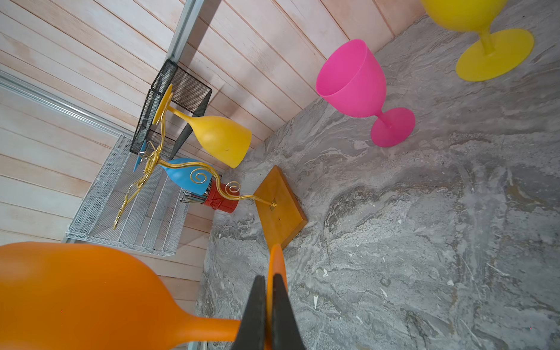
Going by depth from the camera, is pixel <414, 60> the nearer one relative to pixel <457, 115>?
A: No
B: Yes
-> A
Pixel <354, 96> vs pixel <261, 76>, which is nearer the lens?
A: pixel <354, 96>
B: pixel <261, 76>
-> A
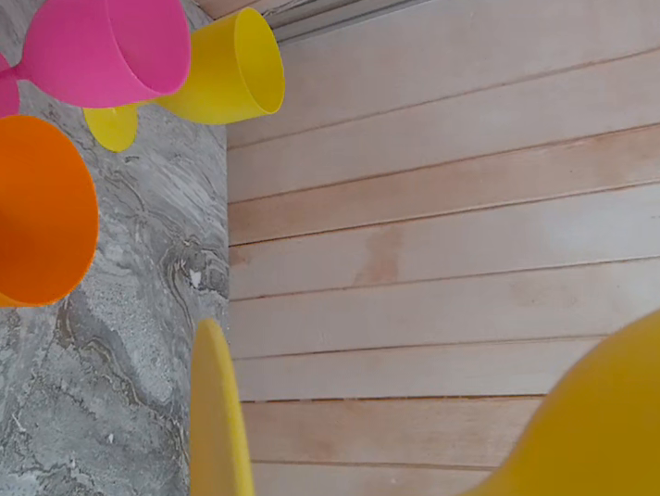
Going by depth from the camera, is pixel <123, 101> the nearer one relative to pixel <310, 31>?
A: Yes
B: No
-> A
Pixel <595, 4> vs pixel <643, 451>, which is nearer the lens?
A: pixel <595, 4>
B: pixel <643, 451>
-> B
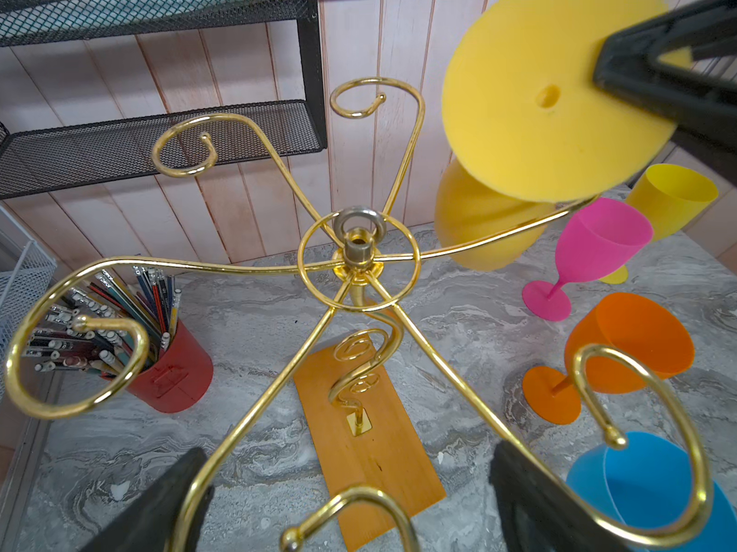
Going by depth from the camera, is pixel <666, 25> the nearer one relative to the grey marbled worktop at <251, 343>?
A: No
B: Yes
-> B
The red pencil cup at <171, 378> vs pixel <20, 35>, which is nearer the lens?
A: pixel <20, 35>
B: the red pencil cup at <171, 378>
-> A
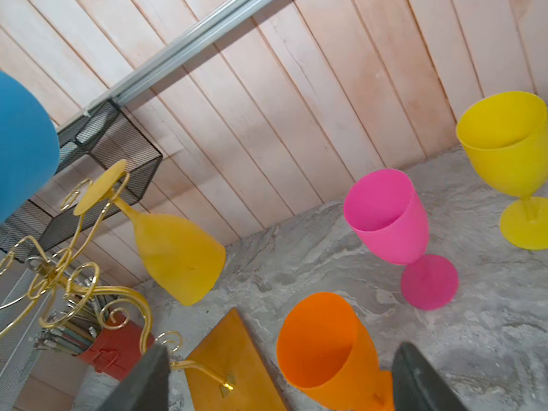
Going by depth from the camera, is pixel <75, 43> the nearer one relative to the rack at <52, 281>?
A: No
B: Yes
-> A
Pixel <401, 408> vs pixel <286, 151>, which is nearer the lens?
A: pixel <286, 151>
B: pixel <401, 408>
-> B
